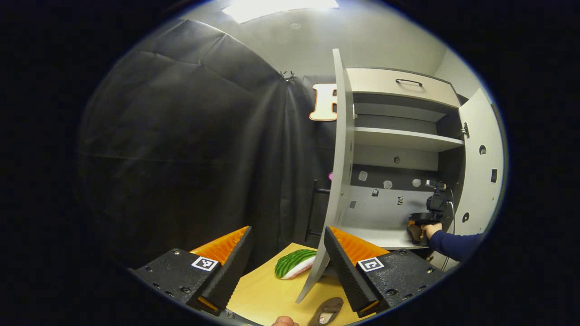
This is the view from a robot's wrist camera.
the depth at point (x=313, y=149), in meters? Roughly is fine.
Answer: 0.86 meters
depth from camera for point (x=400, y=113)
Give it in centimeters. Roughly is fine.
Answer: 48 centimeters
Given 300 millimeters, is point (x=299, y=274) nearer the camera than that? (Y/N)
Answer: N
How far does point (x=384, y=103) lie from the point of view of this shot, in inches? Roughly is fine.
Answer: 17 inches
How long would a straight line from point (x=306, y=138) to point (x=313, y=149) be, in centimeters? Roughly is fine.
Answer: 9 centimeters
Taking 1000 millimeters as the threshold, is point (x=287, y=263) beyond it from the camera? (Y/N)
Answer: N
